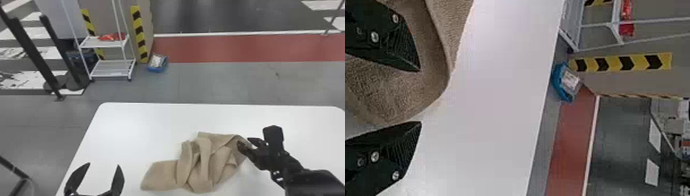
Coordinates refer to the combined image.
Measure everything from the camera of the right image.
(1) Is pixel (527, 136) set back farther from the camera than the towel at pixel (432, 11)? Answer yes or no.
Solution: yes
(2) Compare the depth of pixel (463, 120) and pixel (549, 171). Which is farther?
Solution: pixel (549, 171)
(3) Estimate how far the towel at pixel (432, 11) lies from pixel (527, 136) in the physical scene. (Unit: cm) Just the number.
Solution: 22.0
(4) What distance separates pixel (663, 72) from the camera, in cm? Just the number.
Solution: 193.6
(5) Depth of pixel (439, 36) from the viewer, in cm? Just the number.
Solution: 20.8
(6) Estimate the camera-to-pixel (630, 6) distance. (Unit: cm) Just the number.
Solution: 188.8
